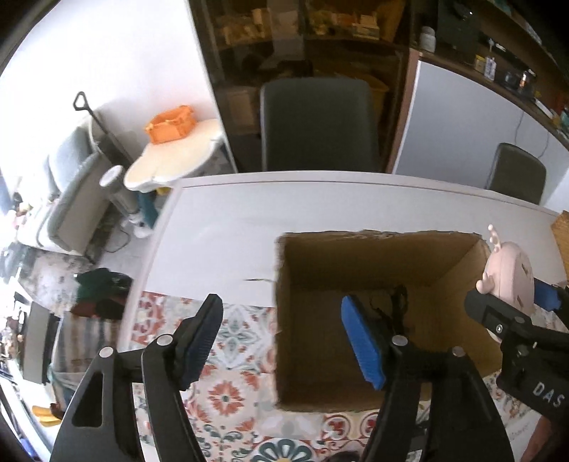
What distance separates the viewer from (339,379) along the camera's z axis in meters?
0.235

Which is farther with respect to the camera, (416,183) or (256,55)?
(256,55)

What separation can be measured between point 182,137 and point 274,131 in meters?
0.772

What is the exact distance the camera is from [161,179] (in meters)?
0.920

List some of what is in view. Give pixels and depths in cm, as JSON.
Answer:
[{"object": "patterned mat", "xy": [228, 355], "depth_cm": 27.8}, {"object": "white table", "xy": [228, 220], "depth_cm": 40.7}, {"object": "box", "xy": [356, 259], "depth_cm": 21.6}]

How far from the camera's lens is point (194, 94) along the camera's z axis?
41.56 inches

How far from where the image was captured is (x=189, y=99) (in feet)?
3.559

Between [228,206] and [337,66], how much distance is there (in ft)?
2.601

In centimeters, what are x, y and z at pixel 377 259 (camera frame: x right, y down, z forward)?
(10.0, 1.9, 21.3)

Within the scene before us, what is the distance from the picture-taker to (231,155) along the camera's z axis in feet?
3.564

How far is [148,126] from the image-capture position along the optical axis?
3.365 feet

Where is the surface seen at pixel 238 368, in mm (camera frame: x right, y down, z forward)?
(-61, 178, 267)

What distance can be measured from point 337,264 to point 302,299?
0.321 ft

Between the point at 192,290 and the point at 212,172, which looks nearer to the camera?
the point at 192,290

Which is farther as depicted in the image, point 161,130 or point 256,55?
point 161,130

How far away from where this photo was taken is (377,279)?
26.1 cm

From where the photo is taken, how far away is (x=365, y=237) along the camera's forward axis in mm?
182

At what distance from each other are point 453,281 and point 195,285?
1.296 ft
